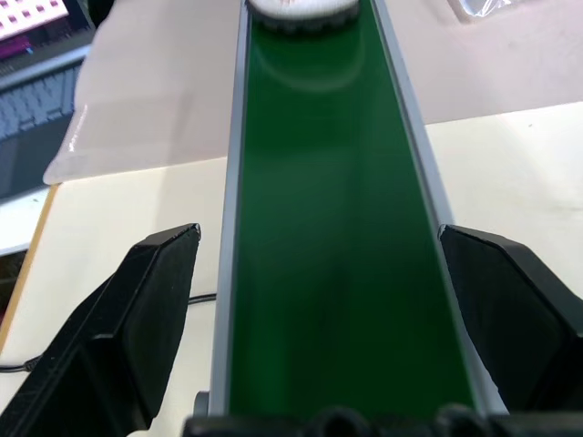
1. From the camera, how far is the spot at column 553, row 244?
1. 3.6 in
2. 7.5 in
2.
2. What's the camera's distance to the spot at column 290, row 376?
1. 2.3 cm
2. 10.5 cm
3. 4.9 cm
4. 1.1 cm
2.
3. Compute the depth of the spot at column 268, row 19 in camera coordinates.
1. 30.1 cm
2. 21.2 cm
2.
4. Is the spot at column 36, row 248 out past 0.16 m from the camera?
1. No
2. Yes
2.
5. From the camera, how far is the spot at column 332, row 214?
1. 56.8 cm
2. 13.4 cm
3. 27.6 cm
2.
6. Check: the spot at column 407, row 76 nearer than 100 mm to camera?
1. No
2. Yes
1.
